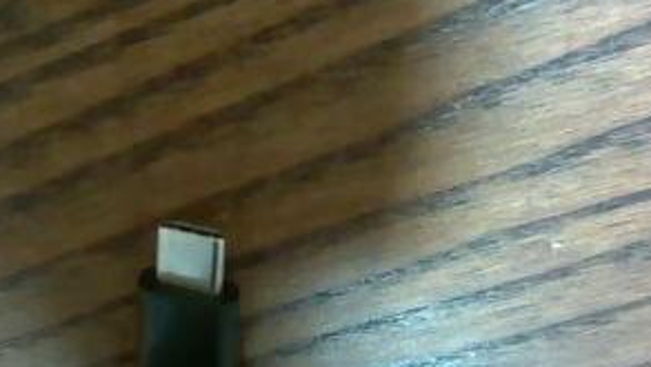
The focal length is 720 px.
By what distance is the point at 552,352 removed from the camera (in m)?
0.097

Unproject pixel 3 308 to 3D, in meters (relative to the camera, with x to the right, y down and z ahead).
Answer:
(-0.041, 0.016, 0.087)

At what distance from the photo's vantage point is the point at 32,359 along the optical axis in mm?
90

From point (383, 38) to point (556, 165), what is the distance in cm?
2.5

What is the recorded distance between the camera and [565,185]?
3.49 inches

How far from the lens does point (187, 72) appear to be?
7.9 cm

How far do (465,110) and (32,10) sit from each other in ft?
0.161

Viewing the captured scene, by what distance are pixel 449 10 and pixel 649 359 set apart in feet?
0.171

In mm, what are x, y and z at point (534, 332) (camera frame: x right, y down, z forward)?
(25, 18, 96)

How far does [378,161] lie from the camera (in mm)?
85

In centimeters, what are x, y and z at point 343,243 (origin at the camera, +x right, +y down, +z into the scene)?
(0.2, 0.7, 8.8)

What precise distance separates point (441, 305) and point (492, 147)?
0.021 metres

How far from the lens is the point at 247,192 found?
0.278ft

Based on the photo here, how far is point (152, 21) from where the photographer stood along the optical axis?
0.250 ft

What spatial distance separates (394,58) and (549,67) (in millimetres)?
17

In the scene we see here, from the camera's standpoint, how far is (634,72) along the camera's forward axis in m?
0.085

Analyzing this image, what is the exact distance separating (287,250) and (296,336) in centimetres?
1.2

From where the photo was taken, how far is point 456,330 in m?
0.094
